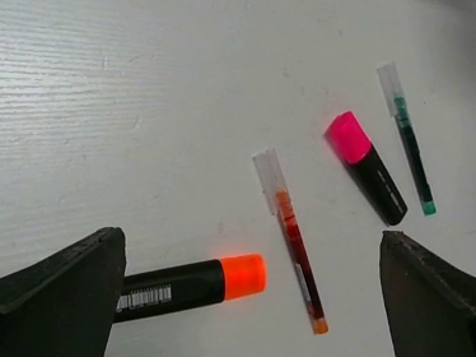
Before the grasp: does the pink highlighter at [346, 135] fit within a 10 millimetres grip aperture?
No.
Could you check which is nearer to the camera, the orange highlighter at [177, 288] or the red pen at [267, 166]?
The orange highlighter.
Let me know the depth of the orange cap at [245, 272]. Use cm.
Around 32 centimetres.
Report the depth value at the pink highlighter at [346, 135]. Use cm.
Around 38 centimetres.
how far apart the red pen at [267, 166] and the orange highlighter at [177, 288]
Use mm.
Around 107 millimetres.
